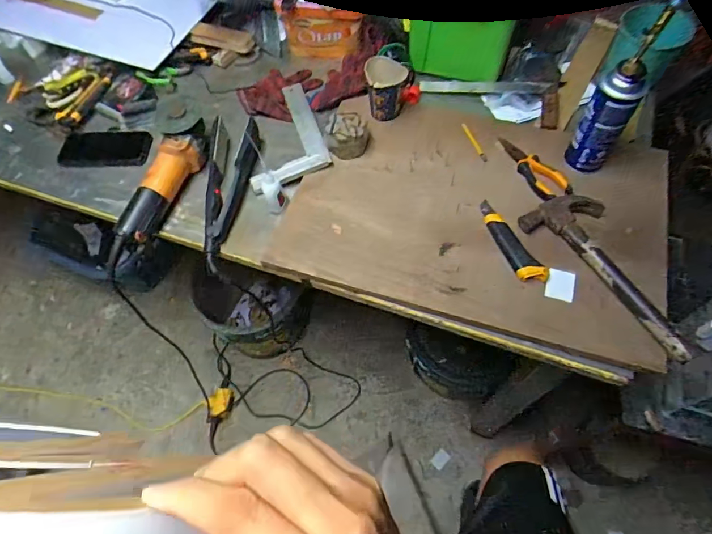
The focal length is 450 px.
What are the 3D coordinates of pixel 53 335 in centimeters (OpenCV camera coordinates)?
(-100.3, 22.6, 148.5)

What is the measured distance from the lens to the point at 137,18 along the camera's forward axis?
99.1 centimetres

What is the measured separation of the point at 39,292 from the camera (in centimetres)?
155.6

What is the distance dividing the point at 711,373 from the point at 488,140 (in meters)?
0.498

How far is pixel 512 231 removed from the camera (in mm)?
706

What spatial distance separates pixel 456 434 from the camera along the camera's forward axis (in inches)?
49.72

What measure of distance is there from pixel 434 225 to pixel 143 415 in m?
1.130

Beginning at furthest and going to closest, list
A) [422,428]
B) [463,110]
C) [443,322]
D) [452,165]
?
[422,428], [463,110], [452,165], [443,322]

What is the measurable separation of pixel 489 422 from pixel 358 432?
39.5 cm

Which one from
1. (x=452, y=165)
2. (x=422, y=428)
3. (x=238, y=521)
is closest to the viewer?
(x=238, y=521)

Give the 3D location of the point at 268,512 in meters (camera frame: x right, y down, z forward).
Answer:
(-0.035, 0.100, 0.183)

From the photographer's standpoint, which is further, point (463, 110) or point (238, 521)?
point (463, 110)

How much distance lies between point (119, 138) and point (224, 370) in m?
0.779

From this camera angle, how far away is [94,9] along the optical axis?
101.3 centimetres

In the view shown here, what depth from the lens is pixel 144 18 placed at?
99.0 centimetres

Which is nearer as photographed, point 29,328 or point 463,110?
point 463,110

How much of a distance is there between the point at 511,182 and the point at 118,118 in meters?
0.771

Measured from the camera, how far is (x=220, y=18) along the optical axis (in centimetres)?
107.0

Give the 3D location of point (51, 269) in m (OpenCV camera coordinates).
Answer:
(-1.068, 0.009, 1.576)

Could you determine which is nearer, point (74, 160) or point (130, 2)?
point (74, 160)

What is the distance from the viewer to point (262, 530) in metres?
0.177

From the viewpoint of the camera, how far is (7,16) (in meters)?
1.044

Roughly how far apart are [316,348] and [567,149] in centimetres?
91.0
